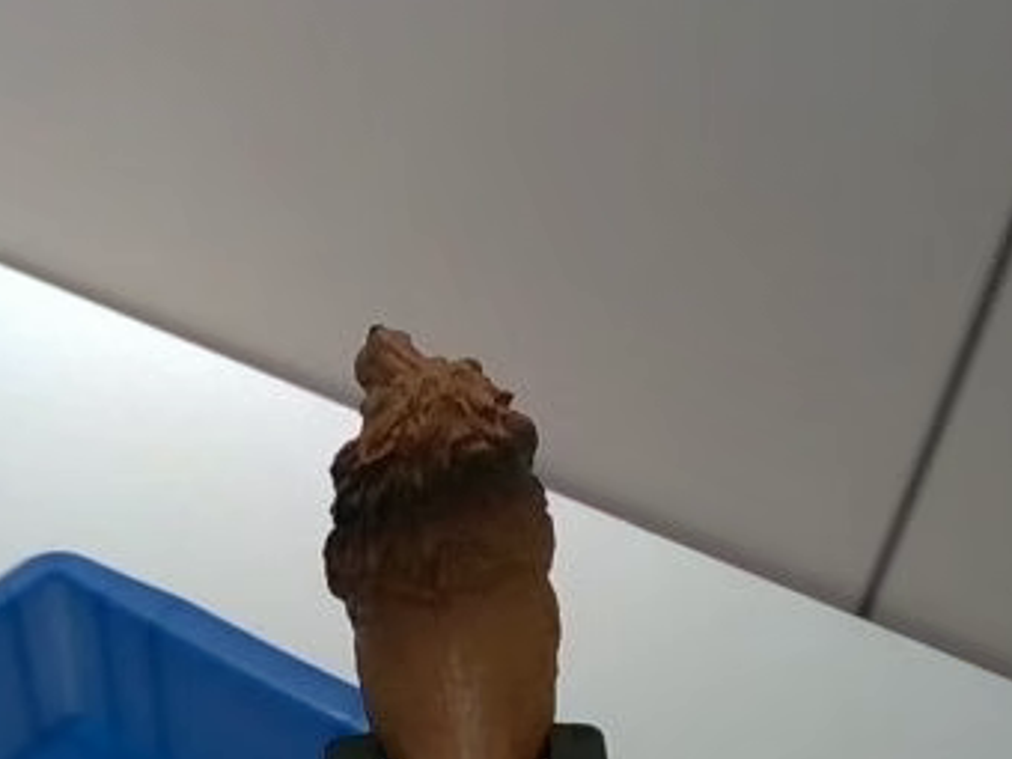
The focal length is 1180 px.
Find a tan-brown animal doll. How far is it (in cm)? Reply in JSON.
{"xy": [439, 555], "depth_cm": 16.4}
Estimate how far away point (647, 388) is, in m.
0.515
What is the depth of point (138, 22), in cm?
56.5
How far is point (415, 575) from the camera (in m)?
0.164
